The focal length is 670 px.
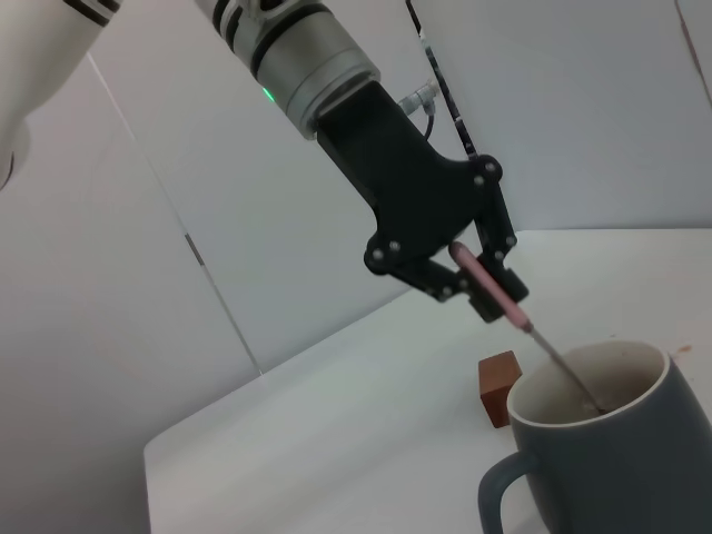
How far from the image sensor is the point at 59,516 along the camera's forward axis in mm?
814

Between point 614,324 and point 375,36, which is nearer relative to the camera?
point 614,324

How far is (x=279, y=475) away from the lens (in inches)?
22.64

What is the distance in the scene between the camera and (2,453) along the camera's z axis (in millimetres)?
786

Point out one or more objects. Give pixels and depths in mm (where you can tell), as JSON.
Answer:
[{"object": "pale wall", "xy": [579, 100], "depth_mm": 752}, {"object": "pink spoon", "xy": [495, 292]}]

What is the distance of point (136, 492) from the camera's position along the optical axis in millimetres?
843

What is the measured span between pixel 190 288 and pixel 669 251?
0.547m

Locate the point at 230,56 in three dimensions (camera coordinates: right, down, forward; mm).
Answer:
(-162, -260, 829)

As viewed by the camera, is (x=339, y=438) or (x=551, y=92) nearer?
(x=339, y=438)

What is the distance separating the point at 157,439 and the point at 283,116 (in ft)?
1.405

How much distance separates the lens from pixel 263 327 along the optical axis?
88.2 centimetres

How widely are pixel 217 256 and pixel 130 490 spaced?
1.008 ft

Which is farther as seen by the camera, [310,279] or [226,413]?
[310,279]

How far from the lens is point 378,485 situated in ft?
1.608

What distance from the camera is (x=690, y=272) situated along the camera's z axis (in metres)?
0.603

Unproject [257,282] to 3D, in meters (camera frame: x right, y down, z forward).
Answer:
(-0.137, 0.017, 0.873)

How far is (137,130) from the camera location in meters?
0.803

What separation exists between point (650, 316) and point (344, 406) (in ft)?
0.943
